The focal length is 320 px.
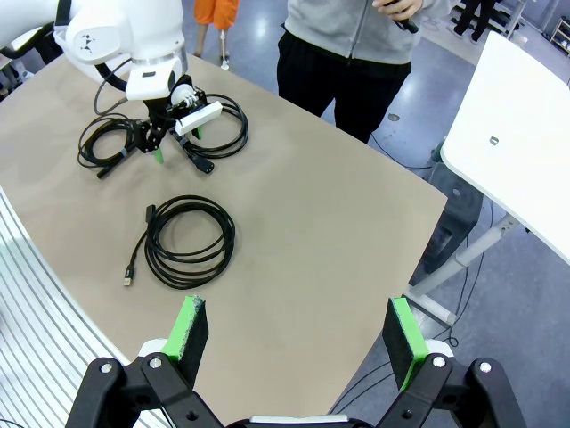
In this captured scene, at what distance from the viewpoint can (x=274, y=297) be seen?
0.49m

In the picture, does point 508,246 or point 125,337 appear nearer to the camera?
point 125,337

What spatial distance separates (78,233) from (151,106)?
27.3 cm

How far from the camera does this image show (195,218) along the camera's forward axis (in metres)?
0.54

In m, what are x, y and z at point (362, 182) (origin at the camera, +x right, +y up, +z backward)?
(0.147, 0.076, -0.608)

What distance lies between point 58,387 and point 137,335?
182 mm

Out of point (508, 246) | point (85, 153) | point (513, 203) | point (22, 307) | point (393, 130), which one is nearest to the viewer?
point (22, 307)

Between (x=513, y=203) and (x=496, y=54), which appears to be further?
(x=496, y=54)

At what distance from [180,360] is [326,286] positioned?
0.43 meters

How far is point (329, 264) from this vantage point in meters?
0.52

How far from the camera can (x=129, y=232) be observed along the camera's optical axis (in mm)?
521

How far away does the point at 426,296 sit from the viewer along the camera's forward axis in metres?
1.35

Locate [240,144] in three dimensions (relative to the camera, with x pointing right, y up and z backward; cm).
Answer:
(-9.1, 15.6, -63.0)

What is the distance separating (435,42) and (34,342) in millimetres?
3613

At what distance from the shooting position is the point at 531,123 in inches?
31.83

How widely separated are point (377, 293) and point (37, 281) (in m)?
0.60

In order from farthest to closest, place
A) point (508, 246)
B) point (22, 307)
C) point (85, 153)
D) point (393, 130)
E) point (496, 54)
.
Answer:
1. point (393, 130)
2. point (508, 246)
3. point (496, 54)
4. point (85, 153)
5. point (22, 307)

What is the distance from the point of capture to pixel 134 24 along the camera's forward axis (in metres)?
0.34

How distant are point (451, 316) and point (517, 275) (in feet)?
1.90

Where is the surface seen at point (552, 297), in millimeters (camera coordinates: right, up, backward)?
(1614, -456, -1436)

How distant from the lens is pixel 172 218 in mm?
538

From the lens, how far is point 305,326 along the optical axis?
1.552ft
